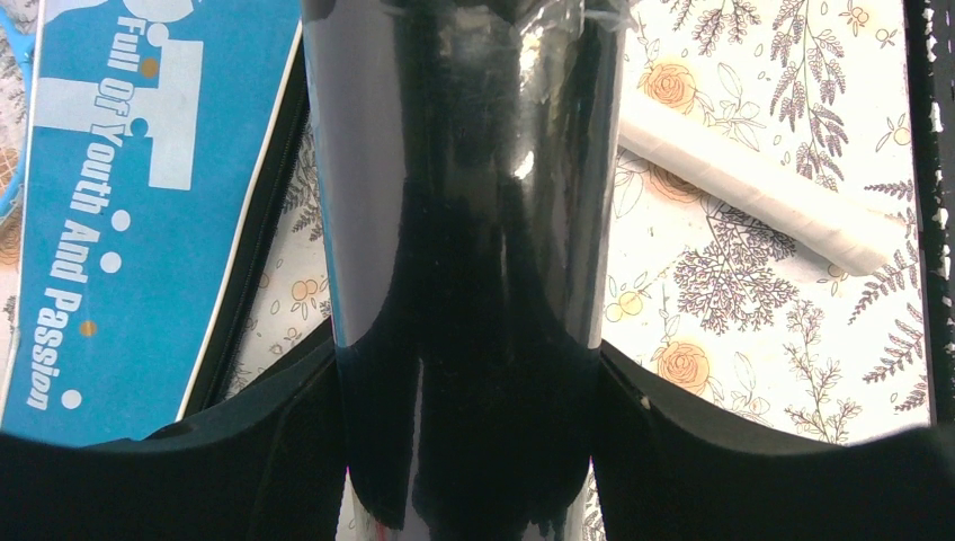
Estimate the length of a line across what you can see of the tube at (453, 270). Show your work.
Actual size ≈ 5.6 cm
Opposite edges: (329, 270), (605, 270)
Size in the image = 605 - 329 = 276 px
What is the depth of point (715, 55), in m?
0.25
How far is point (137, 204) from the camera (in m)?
0.27
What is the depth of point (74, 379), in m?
0.27
